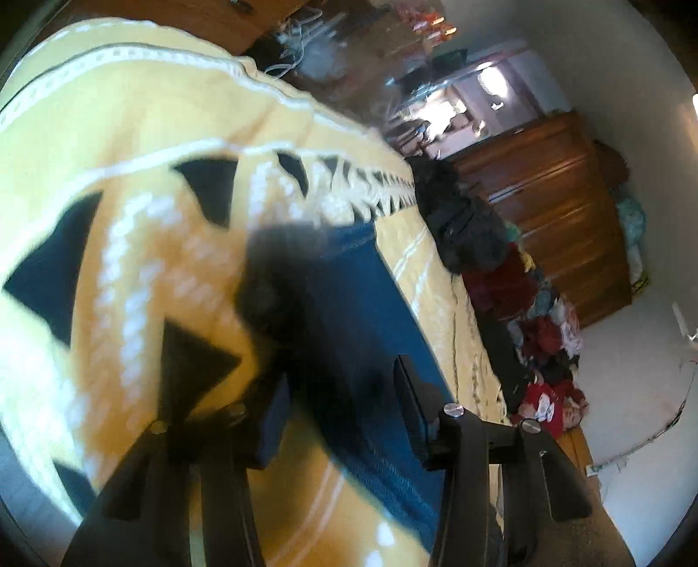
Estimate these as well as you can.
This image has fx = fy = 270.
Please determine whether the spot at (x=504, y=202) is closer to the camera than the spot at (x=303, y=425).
No
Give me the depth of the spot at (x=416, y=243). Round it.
Around 53cm
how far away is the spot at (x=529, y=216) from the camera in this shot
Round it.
Around 179cm
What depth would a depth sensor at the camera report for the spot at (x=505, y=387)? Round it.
Around 120cm
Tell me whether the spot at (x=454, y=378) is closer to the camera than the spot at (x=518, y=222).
Yes
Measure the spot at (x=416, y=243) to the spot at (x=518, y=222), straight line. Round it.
Around 190cm
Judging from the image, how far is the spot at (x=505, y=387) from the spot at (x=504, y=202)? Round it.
Around 149cm
